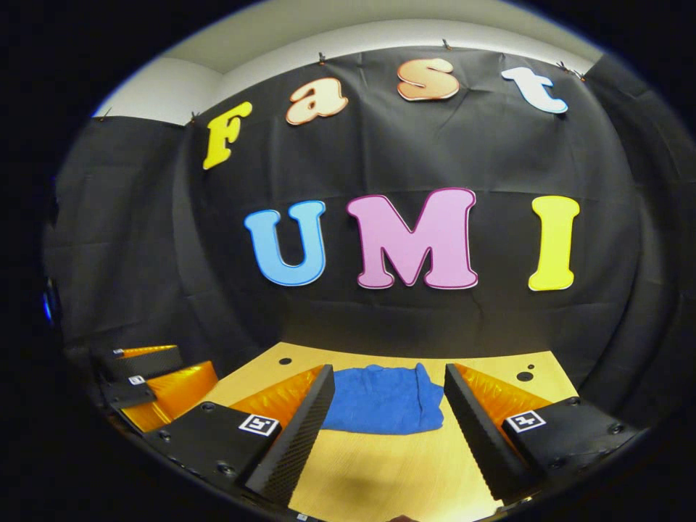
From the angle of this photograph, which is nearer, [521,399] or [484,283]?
[521,399]

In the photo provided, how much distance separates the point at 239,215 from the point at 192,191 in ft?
1.380

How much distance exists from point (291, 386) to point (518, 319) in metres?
0.705

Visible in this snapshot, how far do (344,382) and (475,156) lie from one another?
85.2 centimetres

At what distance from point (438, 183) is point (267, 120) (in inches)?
27.58

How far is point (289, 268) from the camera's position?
80.0 cm

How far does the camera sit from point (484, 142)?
19.06 inches

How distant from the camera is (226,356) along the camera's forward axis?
3.135ft

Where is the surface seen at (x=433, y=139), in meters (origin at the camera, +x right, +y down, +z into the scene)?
(0.224, -0.391, 0.537)

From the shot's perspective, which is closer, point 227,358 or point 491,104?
point 491,104

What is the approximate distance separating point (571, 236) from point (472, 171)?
0.371 metres

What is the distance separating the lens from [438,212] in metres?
0.572

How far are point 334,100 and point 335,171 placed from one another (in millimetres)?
314

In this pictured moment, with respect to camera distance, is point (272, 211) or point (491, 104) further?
point (272, 211)

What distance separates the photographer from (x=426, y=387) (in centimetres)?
53.3

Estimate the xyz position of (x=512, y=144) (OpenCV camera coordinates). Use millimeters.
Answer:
(443, -383, 452)

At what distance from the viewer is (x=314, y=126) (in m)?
0.654

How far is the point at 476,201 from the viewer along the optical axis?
53.0 centimetres

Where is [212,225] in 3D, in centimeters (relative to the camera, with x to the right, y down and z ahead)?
(-63.2, -18.7, 92.8)

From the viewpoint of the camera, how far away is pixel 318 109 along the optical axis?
64.0cm

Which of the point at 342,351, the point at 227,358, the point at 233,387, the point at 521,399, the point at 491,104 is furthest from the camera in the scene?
the point at 227,358

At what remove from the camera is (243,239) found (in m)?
0.862

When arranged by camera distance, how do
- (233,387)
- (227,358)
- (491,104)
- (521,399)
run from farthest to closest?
(227,358)
(233,387)
(491,104)
(521,399)
